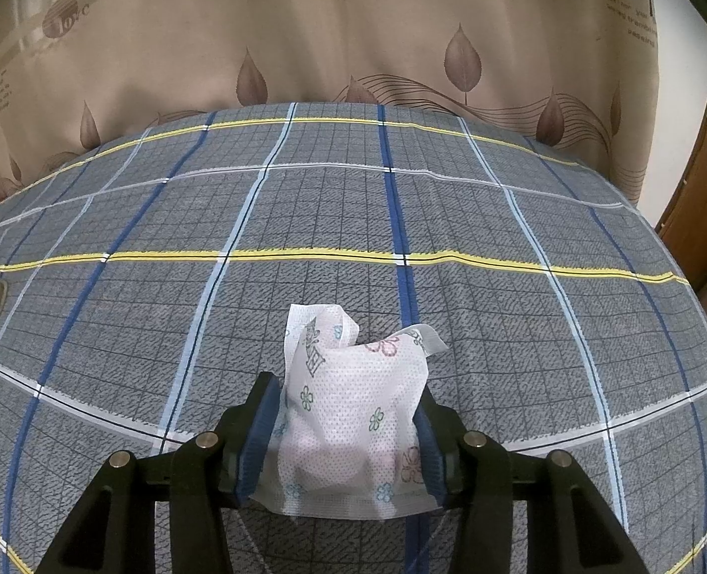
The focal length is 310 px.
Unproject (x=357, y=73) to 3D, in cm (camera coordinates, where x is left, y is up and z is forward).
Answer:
(-0.8, 26.7, 31.7)

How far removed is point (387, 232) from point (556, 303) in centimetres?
11.5

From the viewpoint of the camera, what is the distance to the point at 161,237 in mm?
188

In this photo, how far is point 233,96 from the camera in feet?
1.075

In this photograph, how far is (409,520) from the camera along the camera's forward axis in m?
0.086

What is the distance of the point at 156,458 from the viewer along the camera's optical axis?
6.4 centimetres

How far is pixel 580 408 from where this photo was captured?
11.2 cm

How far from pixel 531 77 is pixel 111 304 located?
514 millimetres

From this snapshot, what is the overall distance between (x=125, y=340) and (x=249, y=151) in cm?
21.6

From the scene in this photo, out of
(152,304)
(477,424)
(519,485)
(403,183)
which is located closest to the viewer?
(519,485)

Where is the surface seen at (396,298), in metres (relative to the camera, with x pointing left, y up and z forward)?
(-0.022, -0.006, 0.155)

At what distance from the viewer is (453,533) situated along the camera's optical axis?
81 mm

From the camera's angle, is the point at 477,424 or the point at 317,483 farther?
the point at 477,424

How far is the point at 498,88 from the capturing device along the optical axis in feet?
1.042

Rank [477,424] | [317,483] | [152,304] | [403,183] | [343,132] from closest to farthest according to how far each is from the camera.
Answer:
[317,483]
[477,424]
[152,304]
[403,183]
[343,132]

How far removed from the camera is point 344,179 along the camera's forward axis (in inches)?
9.18

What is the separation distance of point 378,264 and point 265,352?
0.078m

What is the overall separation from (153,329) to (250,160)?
18.6 centimetres

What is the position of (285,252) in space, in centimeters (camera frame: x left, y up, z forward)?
(3.9, 2.0, 17.6)

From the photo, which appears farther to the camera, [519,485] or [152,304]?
[152,304]

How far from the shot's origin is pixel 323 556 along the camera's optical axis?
76mm

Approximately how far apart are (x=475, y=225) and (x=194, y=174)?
247mm
